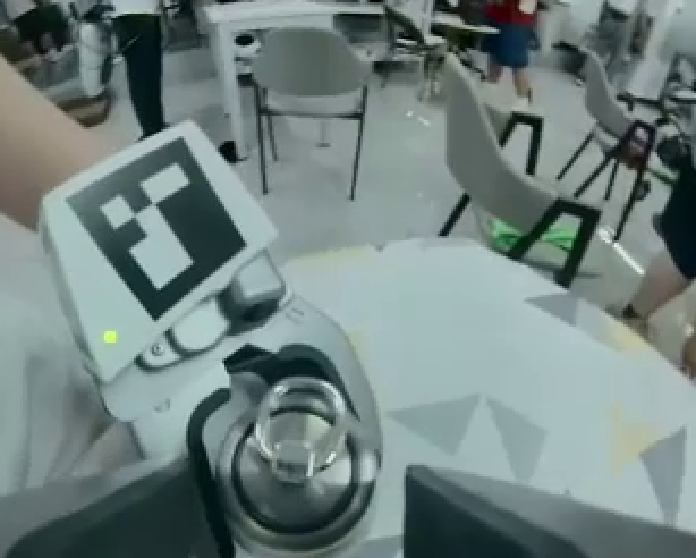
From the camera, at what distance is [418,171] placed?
6.348 ft

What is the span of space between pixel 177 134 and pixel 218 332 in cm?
8.3

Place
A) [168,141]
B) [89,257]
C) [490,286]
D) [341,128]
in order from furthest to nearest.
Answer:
[341,128], [490,286], [168,141], [89,257]

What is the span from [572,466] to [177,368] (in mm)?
287

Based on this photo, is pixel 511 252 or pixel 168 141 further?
pixel 511 252

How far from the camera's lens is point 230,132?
6.522 feet

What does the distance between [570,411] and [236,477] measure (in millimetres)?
277

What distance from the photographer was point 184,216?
0.12 metres

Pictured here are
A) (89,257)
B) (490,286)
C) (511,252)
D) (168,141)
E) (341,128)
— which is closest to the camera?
(89,257)

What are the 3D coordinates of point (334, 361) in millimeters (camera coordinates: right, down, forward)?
(-7, 45, 181)

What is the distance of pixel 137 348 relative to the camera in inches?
3.98

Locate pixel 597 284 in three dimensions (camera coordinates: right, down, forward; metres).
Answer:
(1.193, 0.017, 1.467)

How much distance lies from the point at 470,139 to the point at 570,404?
631mm

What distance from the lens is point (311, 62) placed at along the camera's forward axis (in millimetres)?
1072

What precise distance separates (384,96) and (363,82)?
5.439 ft

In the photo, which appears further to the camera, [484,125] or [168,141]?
[484,125]

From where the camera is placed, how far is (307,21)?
1389mm

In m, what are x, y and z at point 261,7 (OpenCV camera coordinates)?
(-0.406, -1.414, 1.469)

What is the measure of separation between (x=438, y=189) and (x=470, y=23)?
1366mm

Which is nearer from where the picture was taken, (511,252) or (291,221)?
(511,252)

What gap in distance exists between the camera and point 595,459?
227mm

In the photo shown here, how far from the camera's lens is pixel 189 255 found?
117 mm

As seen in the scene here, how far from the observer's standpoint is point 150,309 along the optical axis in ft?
0.35
